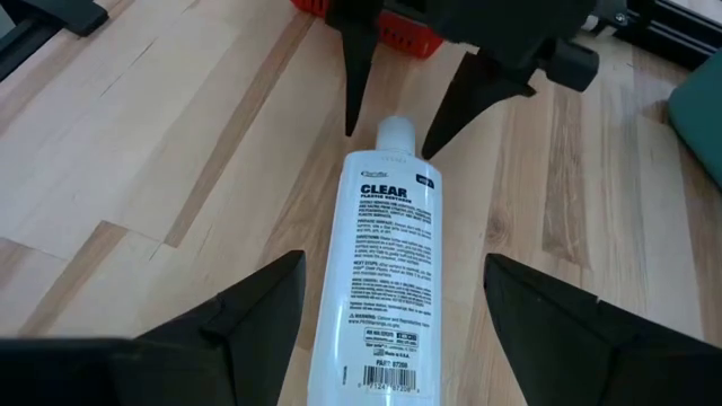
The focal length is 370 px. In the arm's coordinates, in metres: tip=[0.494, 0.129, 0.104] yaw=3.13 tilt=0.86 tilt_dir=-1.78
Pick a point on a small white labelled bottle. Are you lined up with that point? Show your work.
Small white labelled bottle: pixel (377, 345)
Where the gripper would land if lowered vertically: (343, 319)
Offset right in the image ≈ 0.017 m
Offset up in the image ≈ -0.012 m
Image right, in the arm's axes = (cos(yaw), sin(yaw)) = (cos(3.13), sin(3.13)) = (-1.000, 0.012)
Image up, in the arm's axes = (-sin(yaw), cos(yaw)) = (-0.012, -1.000)
Move = offset right * image right + offset up * image up = 0.017 * (-1.000, 0.012) + (-0.012) * (-0.012, -1.000) = (-0.017, 0.012) m
New position = tip + move = (0.494, 0.129) + (-0.017, 0.012) = (0.477, 0.141) m
Length of the move = sqrt((-0.017)^2 + 0.012^2) = 0.021 m
Lined up (within 0.02 m)? 0.021 >= 0.02, so no
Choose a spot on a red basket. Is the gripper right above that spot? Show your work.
Red basket: pixel (410, 37)
Where the gripper would land if lowered vertically: (343, 319)
Offset right in the image ≈ 0.050 m
Offset up in the image ≈ 0.225 m
Image right, in the arm's axes = (cos(yaw), sin(yaw)) = (cos(3.13), sin(3.13)) = (-1.000, 0.012)
Image up, in the arm's axes = (-sin(yaw), cos(yaw)) = (-0.012, -1.000)
Move = offset right * image right + offset up * image up = 0.050 * (-1.000, 0.012) + 0.225 * (-0.012, -1.000) = (-0.053, -0.224) m
New position = tip + move = (0.494, 0.129) + (-0.053, -0.224) = (0.441, -0.095) m
Length of the move = sqrt((-0.053)^2 + (-0.224)^2) = 0.230 m
Lined up (within 0.02 m)? 0.230 >= 0.02, so no
